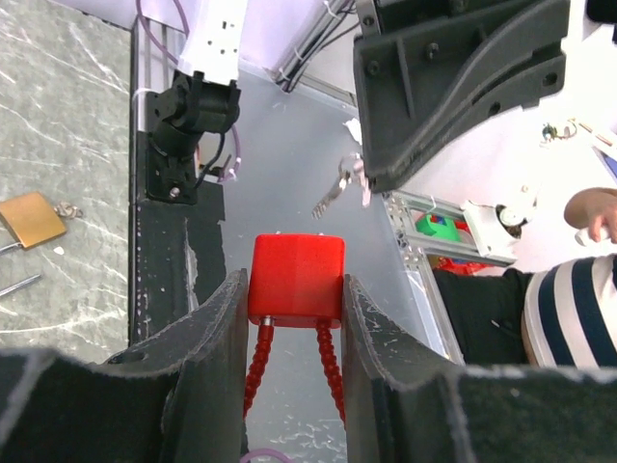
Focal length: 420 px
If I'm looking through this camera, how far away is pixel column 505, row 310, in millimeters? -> about 1045 millimeters
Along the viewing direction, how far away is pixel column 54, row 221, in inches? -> about 18.2 inches
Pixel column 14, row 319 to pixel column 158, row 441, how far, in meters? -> about 0.441 meters
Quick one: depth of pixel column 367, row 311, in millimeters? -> about 106 millimeters
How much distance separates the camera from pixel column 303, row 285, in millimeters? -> about 142 millimeters
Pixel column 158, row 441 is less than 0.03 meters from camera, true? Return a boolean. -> false
